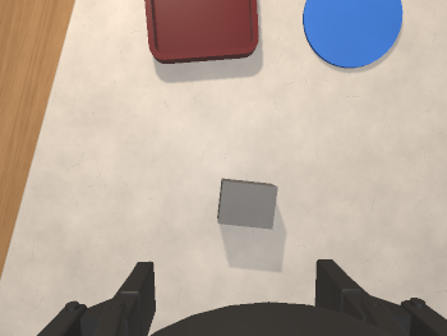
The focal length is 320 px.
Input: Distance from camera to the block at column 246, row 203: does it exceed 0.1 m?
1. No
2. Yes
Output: 2
